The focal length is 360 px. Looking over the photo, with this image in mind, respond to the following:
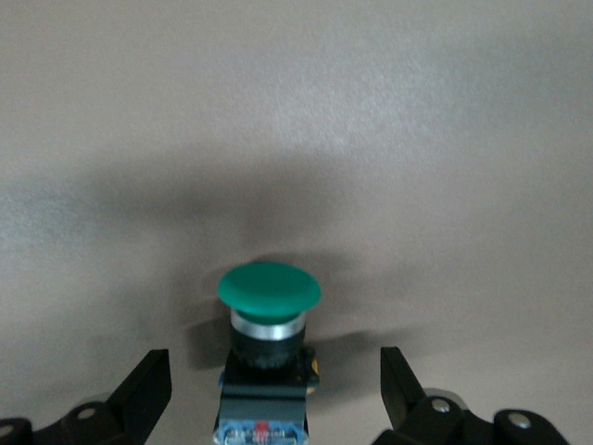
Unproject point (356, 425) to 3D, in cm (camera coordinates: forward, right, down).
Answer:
(16.6, 2.7, 9.4)

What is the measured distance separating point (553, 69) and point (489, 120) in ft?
0.101

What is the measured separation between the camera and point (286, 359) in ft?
0.449

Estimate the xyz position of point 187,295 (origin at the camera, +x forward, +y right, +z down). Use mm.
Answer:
(151, -47, 30)

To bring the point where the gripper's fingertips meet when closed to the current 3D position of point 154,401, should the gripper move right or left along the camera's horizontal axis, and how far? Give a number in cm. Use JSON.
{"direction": "left", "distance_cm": 4.3}

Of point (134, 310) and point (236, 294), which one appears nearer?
point (236, 294)

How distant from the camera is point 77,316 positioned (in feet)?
0.492

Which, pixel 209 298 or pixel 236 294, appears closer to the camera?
pixel 236 294

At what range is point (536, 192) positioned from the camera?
0.487 feet

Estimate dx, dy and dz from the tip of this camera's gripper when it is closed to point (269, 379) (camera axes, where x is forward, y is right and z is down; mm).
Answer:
(-26, -1, 0)

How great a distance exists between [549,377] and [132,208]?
20.0 cm

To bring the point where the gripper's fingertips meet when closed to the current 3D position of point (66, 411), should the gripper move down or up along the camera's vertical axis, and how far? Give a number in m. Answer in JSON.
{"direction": "down", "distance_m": 0.024}

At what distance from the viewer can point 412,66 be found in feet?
0.449

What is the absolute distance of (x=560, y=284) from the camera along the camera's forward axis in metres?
0.157

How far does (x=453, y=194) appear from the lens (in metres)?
0.147

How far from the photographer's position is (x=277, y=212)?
146 mm

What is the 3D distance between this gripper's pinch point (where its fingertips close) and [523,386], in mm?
117

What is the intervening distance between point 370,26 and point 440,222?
0.082 metres

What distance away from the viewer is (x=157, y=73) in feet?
0.437

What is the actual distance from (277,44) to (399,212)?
3.18 inches

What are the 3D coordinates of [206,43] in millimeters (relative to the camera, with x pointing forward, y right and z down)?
(132, -34, -67)

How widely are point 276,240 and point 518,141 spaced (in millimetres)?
106

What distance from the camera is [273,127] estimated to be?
13.9 centimetres

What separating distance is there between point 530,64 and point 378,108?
62mm
